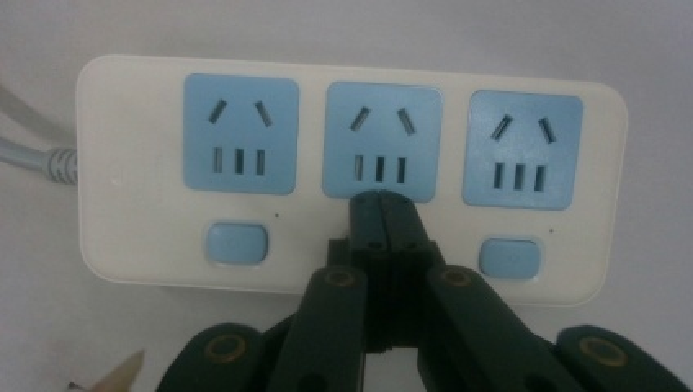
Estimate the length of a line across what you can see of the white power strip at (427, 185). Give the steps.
Actual size ≈ 16.2 cm
Opposite edges: (79, 167), (616, 195)
Apparent size = sqrt((616 - 79)^2 + (195 - 167)^2) = 538 px
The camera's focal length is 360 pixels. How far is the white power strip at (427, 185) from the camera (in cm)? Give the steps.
Depth = focal length * actual size / apparent size = 360 * 16.2 / 538 = 10.8 cm
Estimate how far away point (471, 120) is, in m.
0.104
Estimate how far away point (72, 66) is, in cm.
13.1
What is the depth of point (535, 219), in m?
0.107
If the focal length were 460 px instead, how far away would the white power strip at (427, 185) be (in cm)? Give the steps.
Depth = focal length * actual size / apparent size = 460 * 16.2 / 538 = 13.9 cm
